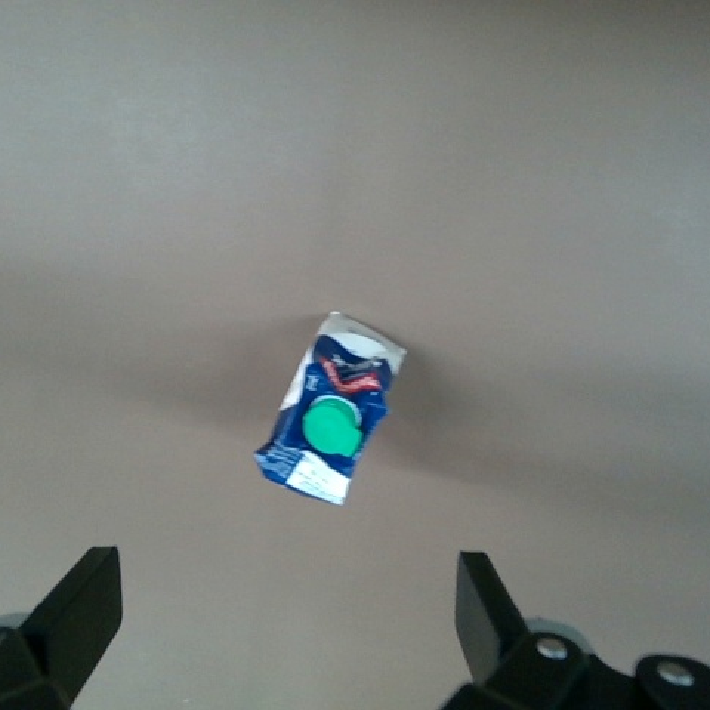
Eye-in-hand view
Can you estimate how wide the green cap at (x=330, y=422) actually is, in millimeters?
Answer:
Maybe 33 mm.
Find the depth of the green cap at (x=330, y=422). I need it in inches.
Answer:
About 13.2 in.
